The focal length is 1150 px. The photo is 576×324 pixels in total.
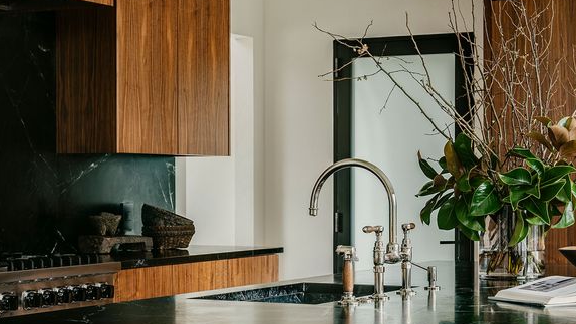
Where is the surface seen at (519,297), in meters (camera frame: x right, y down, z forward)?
(0.61, 0.35, 2.99)

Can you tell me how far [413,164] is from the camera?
6835 millimetres

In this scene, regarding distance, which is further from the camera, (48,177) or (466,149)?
(48,177)

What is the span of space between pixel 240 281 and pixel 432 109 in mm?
1749

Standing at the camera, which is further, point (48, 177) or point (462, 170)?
point (48, 177)

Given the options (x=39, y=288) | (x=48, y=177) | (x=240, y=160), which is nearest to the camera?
(x=39, y=288)

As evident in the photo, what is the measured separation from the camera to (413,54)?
22.5 feet

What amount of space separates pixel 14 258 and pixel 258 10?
289 centimetres

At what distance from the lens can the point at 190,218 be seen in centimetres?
676

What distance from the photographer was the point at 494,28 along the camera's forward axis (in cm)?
601

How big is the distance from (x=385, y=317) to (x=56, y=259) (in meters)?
2.32

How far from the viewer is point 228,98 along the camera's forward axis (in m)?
6.22

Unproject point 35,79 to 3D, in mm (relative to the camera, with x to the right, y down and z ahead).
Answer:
(-1205, -393, 5502)

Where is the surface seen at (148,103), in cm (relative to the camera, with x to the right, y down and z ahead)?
(-68, -28, 562)

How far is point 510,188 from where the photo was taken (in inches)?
140

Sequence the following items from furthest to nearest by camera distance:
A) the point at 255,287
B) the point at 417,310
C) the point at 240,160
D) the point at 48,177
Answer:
the point at 240,160 > the point at 48,177 > the point at 255,287 > the point at 417,310

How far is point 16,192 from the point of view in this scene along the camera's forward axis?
5319 millimetres

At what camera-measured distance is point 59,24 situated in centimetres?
559

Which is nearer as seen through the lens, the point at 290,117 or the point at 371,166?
the point at 371,166

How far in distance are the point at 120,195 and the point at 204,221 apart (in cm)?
91

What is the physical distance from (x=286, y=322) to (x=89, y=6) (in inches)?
114

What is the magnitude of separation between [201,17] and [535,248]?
9.13 feet

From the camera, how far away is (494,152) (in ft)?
12.1
